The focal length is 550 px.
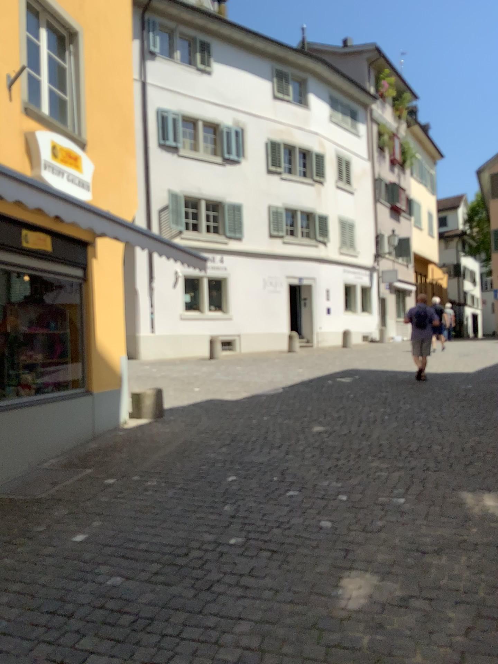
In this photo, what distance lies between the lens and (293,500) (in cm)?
439

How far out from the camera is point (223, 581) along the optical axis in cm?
315

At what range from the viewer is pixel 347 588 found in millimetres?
3002

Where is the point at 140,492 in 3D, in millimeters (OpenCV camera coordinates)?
(-969, 1435, 4805)

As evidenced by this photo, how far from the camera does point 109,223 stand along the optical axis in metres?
4.33

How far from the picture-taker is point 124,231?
4.48 meters

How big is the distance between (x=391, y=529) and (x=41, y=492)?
3145mm

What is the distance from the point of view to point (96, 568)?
340cm

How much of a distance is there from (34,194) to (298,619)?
9.47ft

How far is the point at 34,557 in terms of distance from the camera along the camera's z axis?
3.60 metres

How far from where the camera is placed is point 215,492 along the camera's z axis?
4.67 meters

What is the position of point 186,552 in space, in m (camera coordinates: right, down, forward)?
(-0.41, 1.45, 3.56)

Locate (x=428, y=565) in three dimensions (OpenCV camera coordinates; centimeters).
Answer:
(105, 139, 321)

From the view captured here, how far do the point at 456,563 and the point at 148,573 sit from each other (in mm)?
1843

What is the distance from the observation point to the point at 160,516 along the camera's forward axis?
4.22 m
